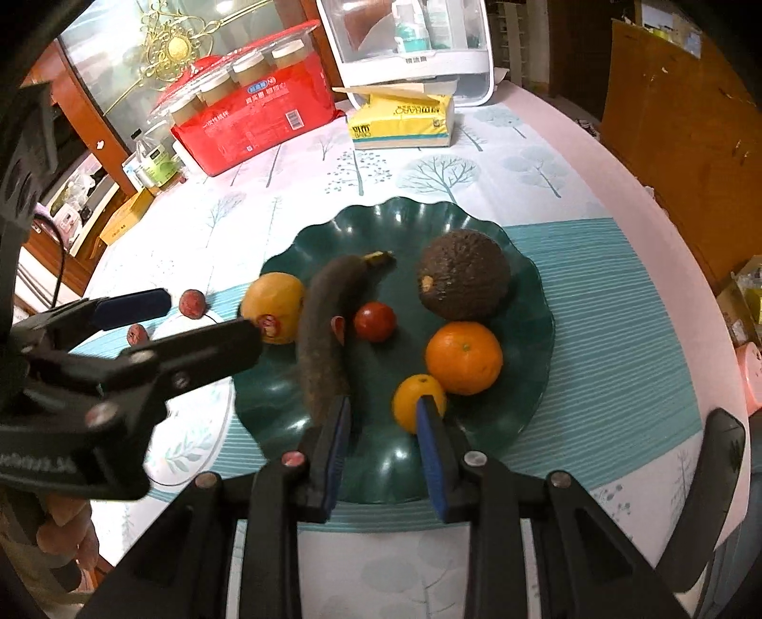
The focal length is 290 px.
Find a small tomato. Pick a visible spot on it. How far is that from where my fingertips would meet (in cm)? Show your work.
Where the fingertips would meet: pixel (384, 407), depth ≈ 12.9 cm
Small tomato: pixel (374, 321), depth ≈ 18.6 cm
Ahead = object depth − fingertip depth = 18.6 − 12.9 = 5.7 cm
Right of the fingertips ≈ -0.6 cm
Down from the fingertips ≈ -4.0 cm
Distance = √(ahead² + right² + down²) = √(5.7² + (-0.6)² + (-4.0)²) = 7.0 cm
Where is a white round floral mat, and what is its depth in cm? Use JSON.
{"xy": [190, 443], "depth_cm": 20.7}
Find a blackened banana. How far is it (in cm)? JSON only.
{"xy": [326, 333], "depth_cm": 18.5}
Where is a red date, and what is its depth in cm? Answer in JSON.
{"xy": [137, 333], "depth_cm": 26.3}
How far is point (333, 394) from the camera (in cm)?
17.0
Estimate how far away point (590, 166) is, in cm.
25.8
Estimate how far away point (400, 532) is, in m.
0.150
